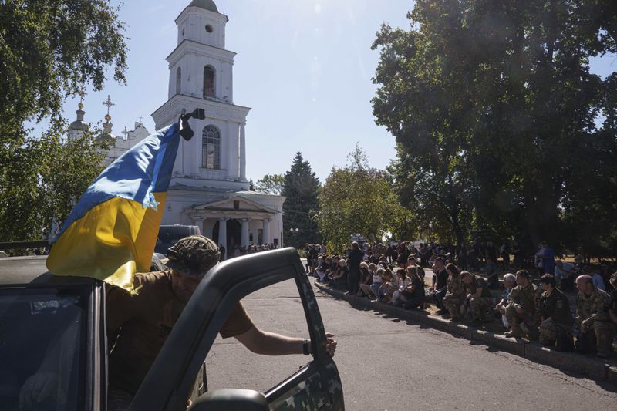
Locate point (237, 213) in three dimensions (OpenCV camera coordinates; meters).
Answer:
(-6.43, 0.70, 41.47)

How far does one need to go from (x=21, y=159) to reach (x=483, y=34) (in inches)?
493

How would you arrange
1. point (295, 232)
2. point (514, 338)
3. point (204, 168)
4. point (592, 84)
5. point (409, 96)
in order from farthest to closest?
point (295, 232) → point (204, 168) → point (409, 96) → point (592, 84) → point (514, 338)

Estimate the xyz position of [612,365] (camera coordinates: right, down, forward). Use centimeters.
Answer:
(419, 220, 627)

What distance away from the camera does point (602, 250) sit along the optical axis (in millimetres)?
27531

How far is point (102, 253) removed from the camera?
89.2 inches

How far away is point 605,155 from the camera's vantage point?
13.7 m

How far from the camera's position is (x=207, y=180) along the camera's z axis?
43.3m

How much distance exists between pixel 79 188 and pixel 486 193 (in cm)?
1837

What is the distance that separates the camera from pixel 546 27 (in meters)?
13.6

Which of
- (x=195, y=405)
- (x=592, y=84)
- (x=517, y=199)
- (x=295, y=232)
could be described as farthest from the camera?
(x=295, y=232)

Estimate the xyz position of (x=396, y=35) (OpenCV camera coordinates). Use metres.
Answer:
(4.16, -8.07, 21.66)

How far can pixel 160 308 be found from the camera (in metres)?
2.45

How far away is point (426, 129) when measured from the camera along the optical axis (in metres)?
20.4

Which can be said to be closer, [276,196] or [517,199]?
[517,199]

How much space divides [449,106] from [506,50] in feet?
8.55

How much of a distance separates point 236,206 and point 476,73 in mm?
30379

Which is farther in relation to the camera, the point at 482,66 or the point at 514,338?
the point at 482,66

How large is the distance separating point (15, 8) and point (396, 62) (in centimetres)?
1516

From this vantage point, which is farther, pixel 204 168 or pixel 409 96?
pixel 204 168

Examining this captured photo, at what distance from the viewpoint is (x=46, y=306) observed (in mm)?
1943

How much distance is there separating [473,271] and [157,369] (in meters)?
23.4

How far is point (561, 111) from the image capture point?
41.5ft
